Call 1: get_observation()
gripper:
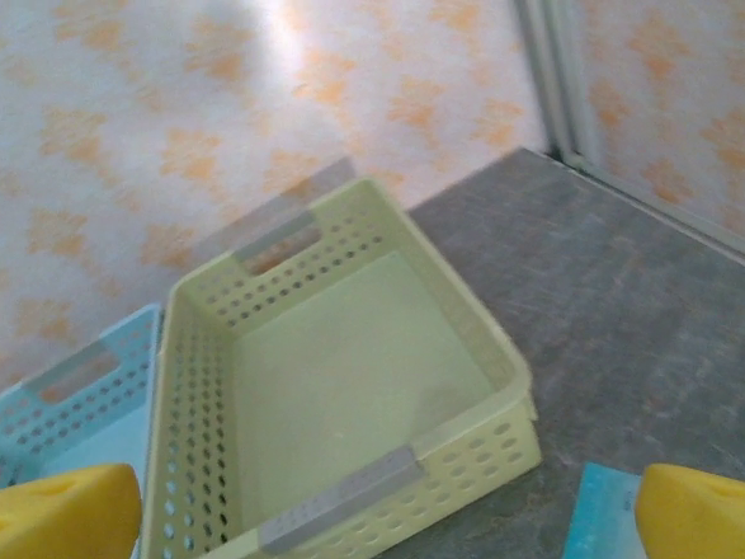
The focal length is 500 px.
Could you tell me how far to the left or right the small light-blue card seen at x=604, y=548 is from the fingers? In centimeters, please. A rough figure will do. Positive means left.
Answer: -10
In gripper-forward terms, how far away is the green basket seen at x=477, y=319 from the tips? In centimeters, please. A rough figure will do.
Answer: 17
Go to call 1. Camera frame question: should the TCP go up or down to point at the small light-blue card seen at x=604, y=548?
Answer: down
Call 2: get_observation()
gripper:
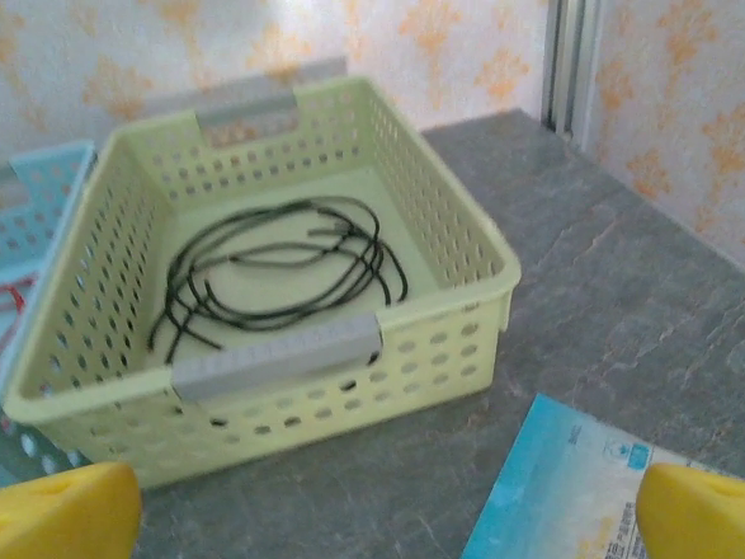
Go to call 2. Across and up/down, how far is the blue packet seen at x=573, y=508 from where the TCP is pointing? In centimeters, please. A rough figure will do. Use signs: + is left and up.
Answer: -8, -9
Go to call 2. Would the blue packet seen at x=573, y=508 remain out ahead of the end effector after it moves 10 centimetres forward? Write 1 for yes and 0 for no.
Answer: 0
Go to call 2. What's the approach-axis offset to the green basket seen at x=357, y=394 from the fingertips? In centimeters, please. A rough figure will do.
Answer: 12
